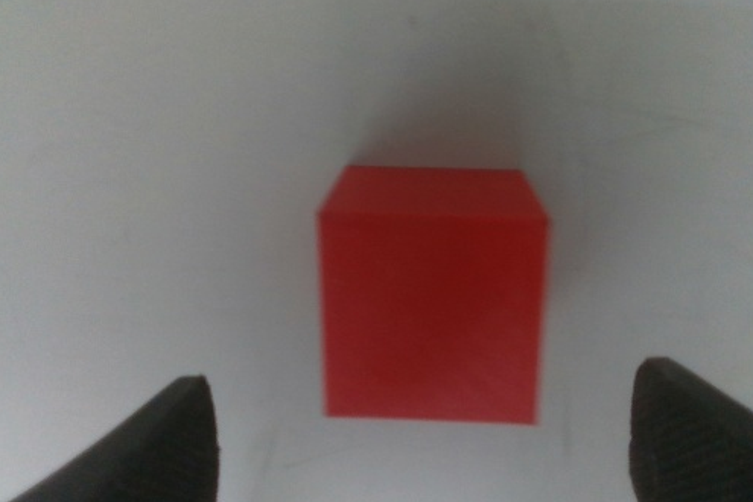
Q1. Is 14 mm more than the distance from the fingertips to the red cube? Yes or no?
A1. no

